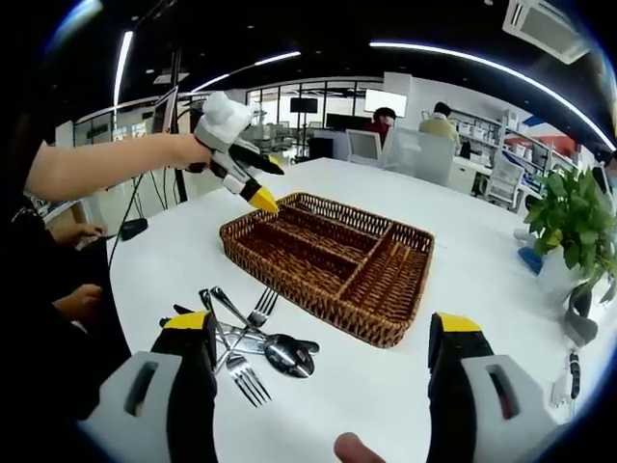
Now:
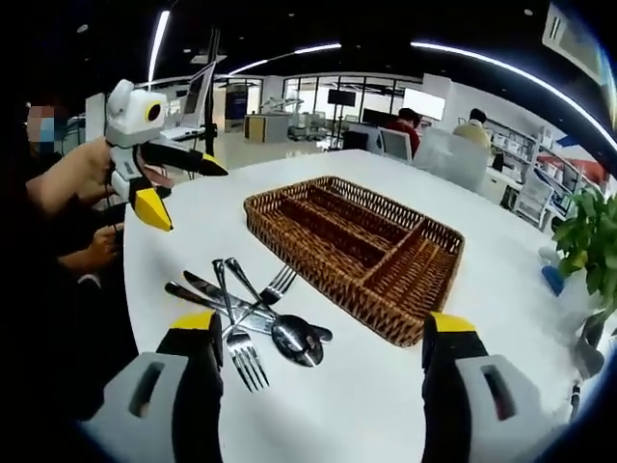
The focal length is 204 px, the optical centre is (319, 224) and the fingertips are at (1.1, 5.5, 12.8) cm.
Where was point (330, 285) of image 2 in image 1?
[310, 301]
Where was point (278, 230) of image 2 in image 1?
[255, 255]
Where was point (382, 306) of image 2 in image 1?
[359, 315]
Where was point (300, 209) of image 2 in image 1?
[272, 231]
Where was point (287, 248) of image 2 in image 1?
[266, 271]
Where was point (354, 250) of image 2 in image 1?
[328, 264]
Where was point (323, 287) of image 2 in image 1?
[304, 304]
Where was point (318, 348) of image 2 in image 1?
[308, 360]
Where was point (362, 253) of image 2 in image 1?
[337, 266]
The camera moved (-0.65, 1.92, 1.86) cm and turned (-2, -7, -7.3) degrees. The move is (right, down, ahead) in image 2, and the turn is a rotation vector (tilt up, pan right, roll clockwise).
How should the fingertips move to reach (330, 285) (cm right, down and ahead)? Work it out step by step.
Same point in image 1: (310, 301)
Lens distortion: small
Corrected for the turn = (310, 301) rotated by (2, 7, 7.3) degrees = (326, 293)
Shift in y = 293 − 285 = 8 px, too small to triangulate
Estimated depth ≈ 24.3 cm
Right of the camera ≈ 1.4 cm
Down from the camera ≈ 7.6 cm
From the fingertips = (right, down, depth) − fingertips = (1.4, 7.6, 24.3) − (1.1, 5.5, 12.8) = (0.3, 2.1, 11.5) cm
Between the fingers? no
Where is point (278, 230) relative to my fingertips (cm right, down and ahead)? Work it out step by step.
Same point in image 1: (255, 255)
Lens distortion: too large to triangulate
Estimated depth ≈ 28.6 cm
Right of the camera = (x − centre x) × depth / focal length = (278 − 319) × 28.6 / 204 = -5.7 cm
Down from the camera = (y − centre y) × depth / focal length = (230 − 224) × 28.6 / 204 = 0.8 cm
From the fingertips = (right, down, depth) − fingertips = (-5.7, 0.8, 28.6) − (1.1, 5.5, 12.8) = (-6.8, -4.7, 15.8) cm
Between the fingers? no
